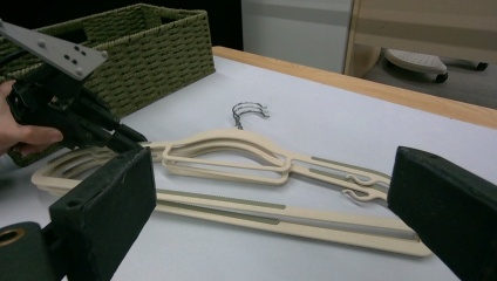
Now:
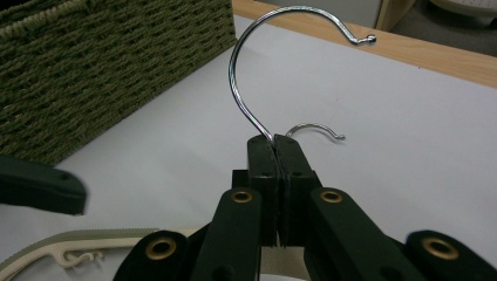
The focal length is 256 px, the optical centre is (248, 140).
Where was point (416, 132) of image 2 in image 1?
[309, 113]
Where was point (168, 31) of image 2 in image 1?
[170, 58]
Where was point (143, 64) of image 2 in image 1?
[154, 77]
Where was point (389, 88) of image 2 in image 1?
[302, 93]
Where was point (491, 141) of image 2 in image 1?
[347, 115]
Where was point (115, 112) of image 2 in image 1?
[133, 104]
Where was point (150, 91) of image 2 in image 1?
[156, 95]
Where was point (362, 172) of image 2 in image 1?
[274, 130]
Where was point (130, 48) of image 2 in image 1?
[147, 66]
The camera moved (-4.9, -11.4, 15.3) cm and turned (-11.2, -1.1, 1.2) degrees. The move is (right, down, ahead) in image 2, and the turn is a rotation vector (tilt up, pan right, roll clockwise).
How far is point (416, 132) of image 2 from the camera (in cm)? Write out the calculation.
Match in image 1: (309, 113)
Lens distortion: small
Without the rotation = (309, 113) rotated by (11.2, 1.1, -1.2) degrees = (316, 59)
Parallax in x = 316 - 416 = -100 px
Pixels from centre = 316 - 248 = 68 px
Depth = (focal length * move right - pixels from centre * move ahead) / parallax = (256 * (-4.9) - 68 * 15.3) / (-100) = (-1254.4 - 1040.4) / (-100) = -2294.8 / (-100) = 22.9 cm
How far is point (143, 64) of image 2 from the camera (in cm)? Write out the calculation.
Match in image 1: (154, 77)
Lens distortion: small
Without the rotation = (154, 77) rotated by (11.2, 1.1, -1.2) degrees = (151, 23)
Parallax in y = 23 - 64 = -41 px
Pixels from centre = 23 - 140 = -117 px
Depth = (focal length * move down - pixels from centre * move ahead) / parallax = (256 * (-11.4) - (-117) * 15.3) / (-41) = (-2918.4 - (-1790.1)) / (-41) = -1128.3 / (-41) = 27.5 cm
